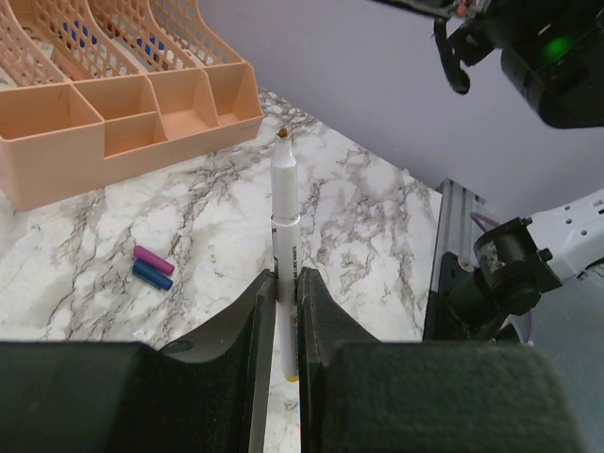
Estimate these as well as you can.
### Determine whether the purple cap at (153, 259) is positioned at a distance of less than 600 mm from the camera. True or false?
true

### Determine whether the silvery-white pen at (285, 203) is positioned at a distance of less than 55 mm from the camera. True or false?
false

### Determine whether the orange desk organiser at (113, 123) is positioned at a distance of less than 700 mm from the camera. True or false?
true

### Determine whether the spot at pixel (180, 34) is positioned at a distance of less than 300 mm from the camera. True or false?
false

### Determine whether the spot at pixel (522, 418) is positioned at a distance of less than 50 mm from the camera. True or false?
true

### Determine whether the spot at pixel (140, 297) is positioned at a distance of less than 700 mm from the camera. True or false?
true

